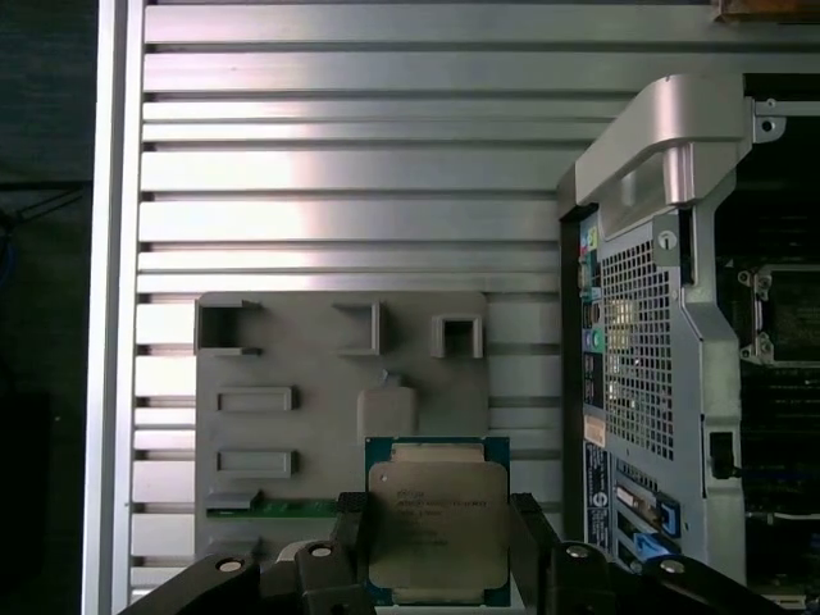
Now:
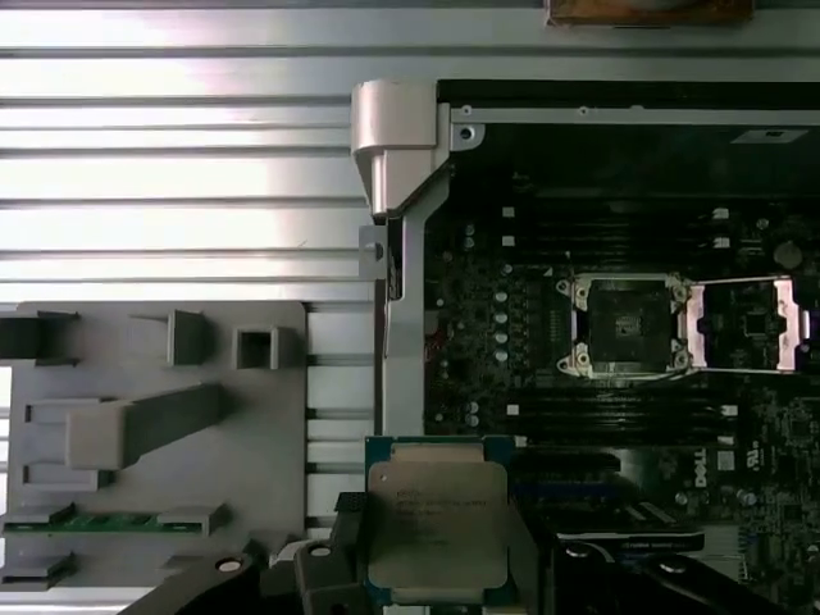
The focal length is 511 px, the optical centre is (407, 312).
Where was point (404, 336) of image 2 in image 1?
[707, 321]
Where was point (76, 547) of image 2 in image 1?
[266, 533]
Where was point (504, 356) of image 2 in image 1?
hidden
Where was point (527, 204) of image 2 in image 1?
hidden
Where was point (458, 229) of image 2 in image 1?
hidden
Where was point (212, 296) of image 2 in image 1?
[392, 287]
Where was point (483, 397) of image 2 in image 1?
hidden
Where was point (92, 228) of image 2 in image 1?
[271, 219]
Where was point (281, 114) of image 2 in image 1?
[456, 108]
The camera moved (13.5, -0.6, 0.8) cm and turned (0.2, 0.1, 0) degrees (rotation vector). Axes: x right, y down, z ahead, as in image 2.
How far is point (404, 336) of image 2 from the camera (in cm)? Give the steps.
In image 1: (707, 321)
Lens distortion: small
Corrected for the turn = (707, 321) rotated by (-0.2, -0.1, 0) degrees = (706, 323)
Disparity in x = 706 − 404 = 302 px
Pixels from centre = 706 − 407 = 299 px
Depth = (focal length × move right − pixels from centre × move ahead) / disparity = (511 × 13.5 − 299 × 0.8) / 302 = (6898.5 − 239.2) / 302 = 6659.3 / 302 = 22.1 cm
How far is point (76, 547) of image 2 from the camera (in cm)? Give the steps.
In image 1: (266, 533)
Lens distortion: small
Corrected for the turn = (266, 533) rotated by (-0.2, -0.1, 0) degrees = (265, 535)
Disparity in x = 265 − 76 = 189 px
Pixels from centre = 265 − 407 = -142 px
Depth = (focal length × move right − pixels from centre × move ahead) / disparity = (511 × 13.5 − (-142) × 0.8) / 189 = (6898.5 − (-113.6)) / 189 = 7012.1 / 189 = 37.1 cm
